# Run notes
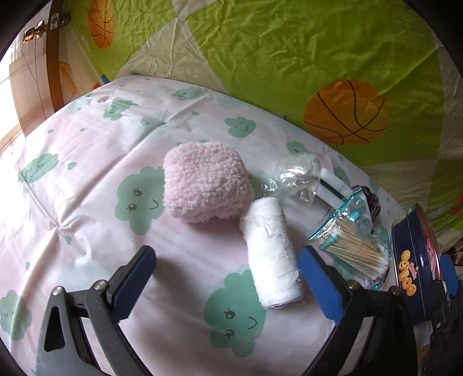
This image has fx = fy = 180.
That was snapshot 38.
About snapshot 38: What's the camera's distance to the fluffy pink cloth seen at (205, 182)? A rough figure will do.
0.12 m.
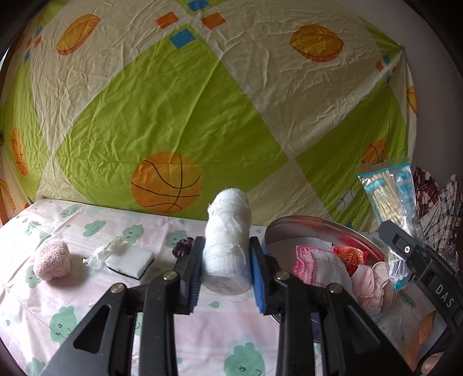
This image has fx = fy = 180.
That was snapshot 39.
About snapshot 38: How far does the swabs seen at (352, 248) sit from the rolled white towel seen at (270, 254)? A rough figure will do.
0.10 m.
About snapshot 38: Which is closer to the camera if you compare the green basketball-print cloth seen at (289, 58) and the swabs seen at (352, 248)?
The swabs.
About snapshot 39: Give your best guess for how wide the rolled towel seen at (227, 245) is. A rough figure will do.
0.03 m.
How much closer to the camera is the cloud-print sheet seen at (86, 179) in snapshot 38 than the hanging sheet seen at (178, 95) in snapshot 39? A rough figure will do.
0.14 m.
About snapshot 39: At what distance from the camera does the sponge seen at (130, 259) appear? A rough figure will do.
0.22 m.
